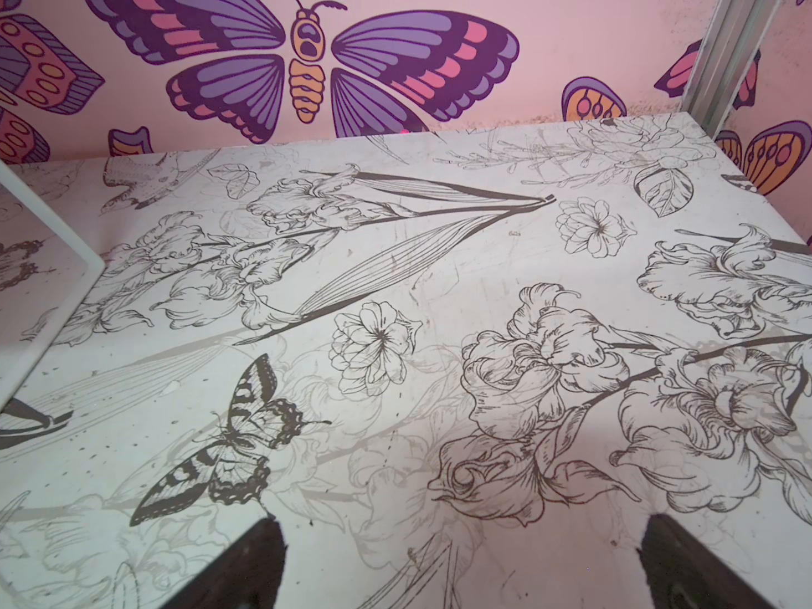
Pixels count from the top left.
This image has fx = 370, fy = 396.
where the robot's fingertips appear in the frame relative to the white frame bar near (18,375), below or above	below
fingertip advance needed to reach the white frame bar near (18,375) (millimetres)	121
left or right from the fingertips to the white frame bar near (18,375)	left
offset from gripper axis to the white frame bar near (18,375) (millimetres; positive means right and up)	(-265, -35)
